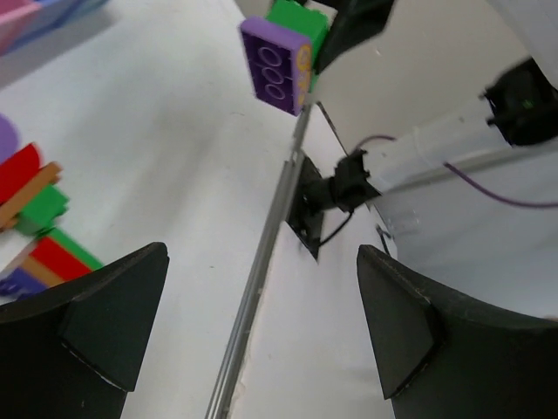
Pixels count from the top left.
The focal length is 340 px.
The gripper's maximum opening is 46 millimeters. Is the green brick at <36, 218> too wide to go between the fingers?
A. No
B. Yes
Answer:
A
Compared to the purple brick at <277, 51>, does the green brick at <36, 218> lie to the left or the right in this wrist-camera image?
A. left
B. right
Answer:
A
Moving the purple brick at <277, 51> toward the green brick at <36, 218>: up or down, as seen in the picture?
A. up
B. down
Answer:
B
